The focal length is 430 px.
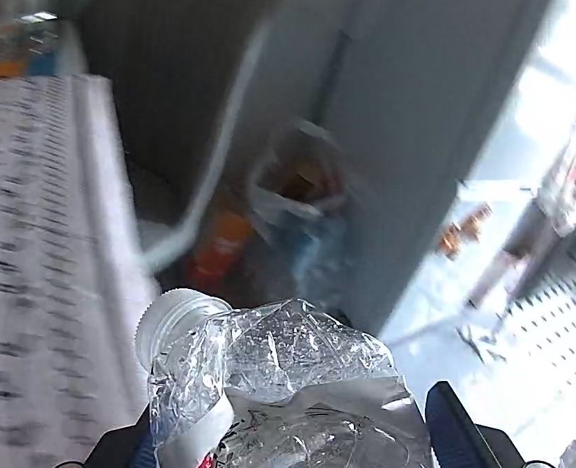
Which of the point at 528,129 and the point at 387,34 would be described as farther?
the point at 387,34

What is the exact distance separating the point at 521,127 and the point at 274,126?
0.683 m

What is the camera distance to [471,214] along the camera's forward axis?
1.011 meters

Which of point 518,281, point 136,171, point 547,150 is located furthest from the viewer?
point 518,281

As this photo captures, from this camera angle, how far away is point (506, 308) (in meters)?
1.545

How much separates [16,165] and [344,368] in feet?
1.008

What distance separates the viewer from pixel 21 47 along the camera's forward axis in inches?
18.79

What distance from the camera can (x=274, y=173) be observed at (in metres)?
1.139

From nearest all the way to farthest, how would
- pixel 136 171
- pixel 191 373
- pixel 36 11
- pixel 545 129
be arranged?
1. pixel 191 373
2. pixel 36 11
3. pixel 136 171
4. pixel 545 129

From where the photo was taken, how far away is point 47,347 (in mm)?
180

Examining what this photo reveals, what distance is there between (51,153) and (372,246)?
950 mm

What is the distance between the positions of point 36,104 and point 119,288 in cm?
28.1

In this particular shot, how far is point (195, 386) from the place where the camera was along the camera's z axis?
0.101 m

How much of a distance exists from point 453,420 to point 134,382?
14.6 cm

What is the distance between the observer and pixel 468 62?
83.3 cm

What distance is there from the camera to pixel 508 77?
76.5 cm

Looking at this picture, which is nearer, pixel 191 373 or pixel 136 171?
pixel 191 373

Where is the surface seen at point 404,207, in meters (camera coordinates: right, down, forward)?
(0.290, -0.071, 1.051)

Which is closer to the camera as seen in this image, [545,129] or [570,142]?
[545,129]

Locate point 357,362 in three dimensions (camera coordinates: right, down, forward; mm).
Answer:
(19, 34, 110)

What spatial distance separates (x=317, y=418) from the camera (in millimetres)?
97

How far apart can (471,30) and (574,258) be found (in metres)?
1.394

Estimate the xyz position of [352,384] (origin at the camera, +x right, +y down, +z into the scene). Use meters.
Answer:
(0.017, 0.039, 0.105)
